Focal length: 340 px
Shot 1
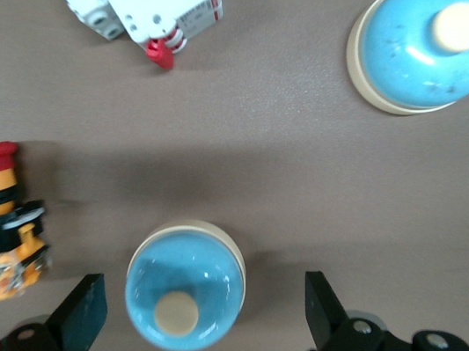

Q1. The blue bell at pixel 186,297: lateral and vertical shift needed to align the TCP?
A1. 8 mm to the left; 3 mm down

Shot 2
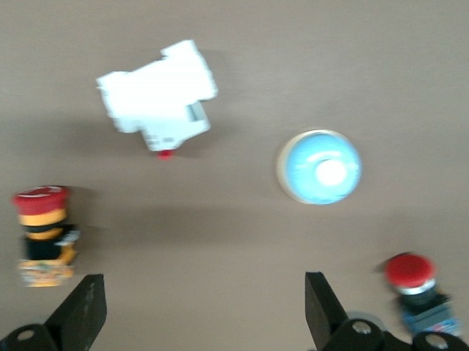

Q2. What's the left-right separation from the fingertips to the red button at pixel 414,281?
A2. 168 mm to the right

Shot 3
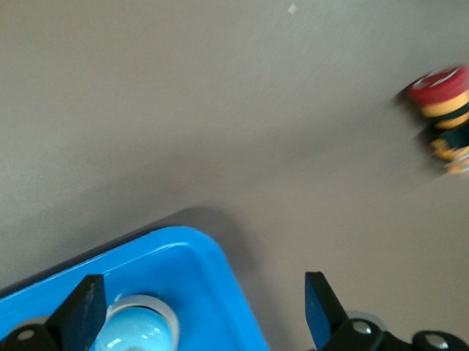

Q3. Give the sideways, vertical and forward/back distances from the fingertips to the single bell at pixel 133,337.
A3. 57 mm to the left; 82 mm down; 73 mm forward

